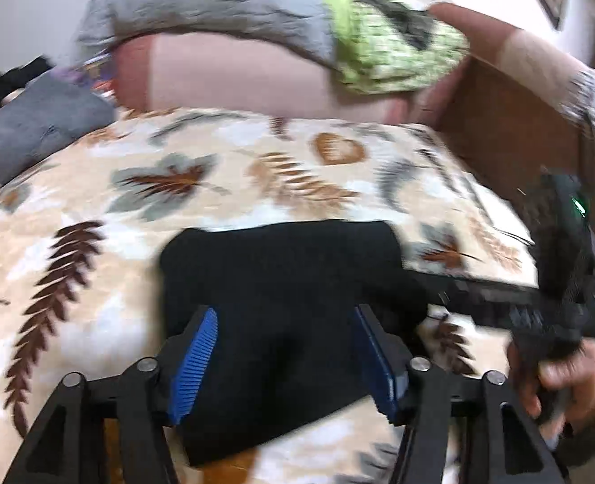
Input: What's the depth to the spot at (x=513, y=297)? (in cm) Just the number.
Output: 11.4
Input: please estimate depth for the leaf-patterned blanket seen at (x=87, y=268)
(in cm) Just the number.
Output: 20.3
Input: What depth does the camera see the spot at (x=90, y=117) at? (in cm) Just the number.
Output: 33.1
